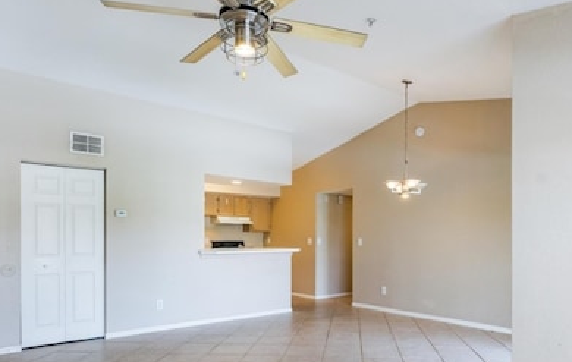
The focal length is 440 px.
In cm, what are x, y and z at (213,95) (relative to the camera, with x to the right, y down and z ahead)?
(-89, -106, 574)

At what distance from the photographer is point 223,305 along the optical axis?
6.17m

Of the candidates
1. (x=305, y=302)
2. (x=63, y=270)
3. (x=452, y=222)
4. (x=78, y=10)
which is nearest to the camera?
(x=78, y=10)

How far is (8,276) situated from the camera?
470cm

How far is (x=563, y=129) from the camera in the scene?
2796 millimetres

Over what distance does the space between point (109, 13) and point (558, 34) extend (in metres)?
3.61

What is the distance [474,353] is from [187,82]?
14.7 ft

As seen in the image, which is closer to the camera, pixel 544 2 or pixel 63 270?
pixel 544 2

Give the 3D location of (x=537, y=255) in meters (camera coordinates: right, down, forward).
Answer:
(1.75, 0.52, 2.85)

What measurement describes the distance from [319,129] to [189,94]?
2.33 m

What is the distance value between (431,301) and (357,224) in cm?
183

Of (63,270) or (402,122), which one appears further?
(402,122)

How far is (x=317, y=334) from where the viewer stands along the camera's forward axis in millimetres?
5318

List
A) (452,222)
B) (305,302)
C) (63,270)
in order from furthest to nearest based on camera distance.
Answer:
(305,302) > (452,222) > (63,270)

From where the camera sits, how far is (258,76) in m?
5.38

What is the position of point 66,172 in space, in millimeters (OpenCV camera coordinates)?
(-2424, -81, 5168)

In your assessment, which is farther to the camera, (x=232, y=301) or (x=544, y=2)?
(x=232, y=301)

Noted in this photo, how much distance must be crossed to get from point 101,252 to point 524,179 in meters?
4.56

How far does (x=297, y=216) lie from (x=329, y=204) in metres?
0.68

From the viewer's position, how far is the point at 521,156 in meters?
2.99

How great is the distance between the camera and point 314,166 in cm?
835

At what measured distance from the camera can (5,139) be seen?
4776mm

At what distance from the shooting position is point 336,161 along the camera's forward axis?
26.0 feet
